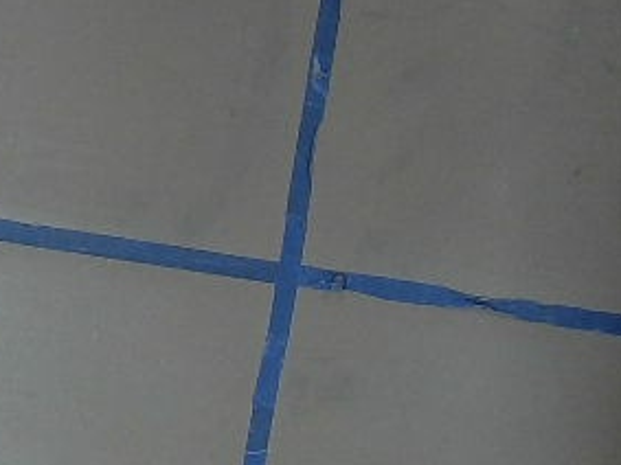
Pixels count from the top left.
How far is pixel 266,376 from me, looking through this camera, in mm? 471mm
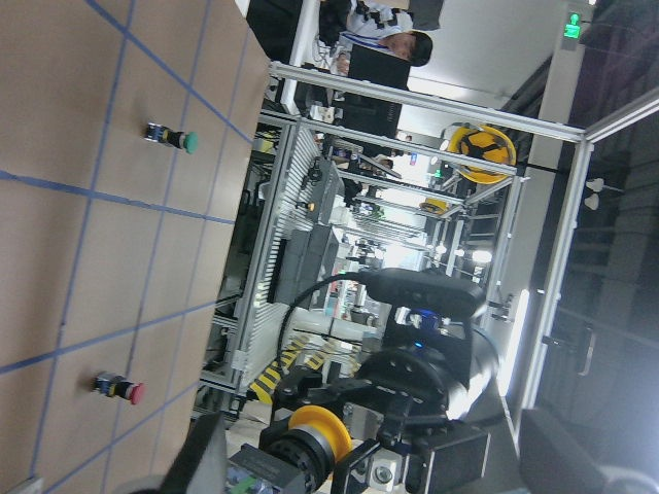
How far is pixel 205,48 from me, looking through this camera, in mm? 944mm
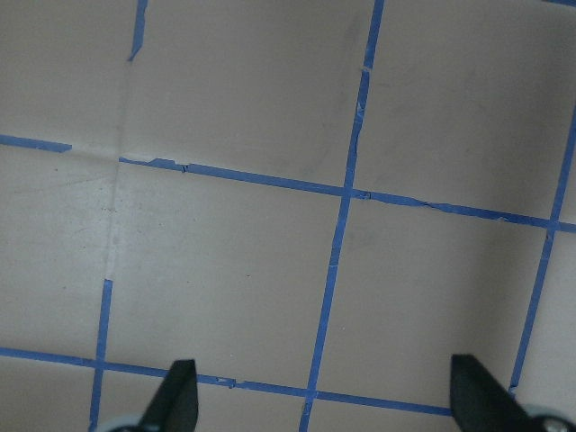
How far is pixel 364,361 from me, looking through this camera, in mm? 489mm
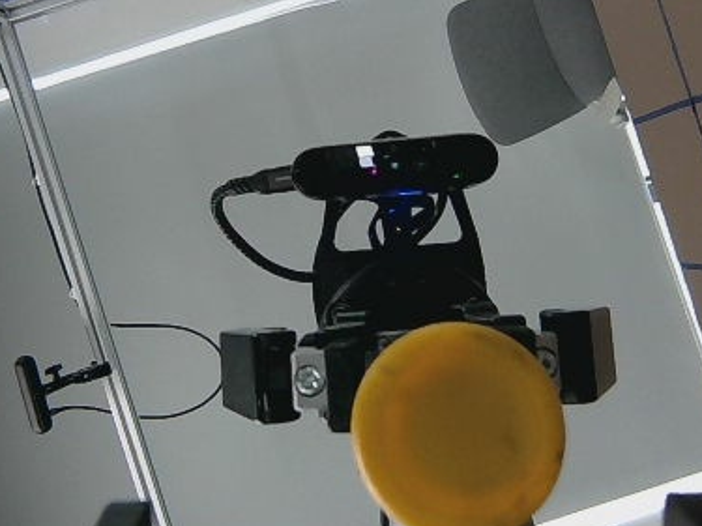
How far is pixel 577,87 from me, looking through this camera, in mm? 2114mm
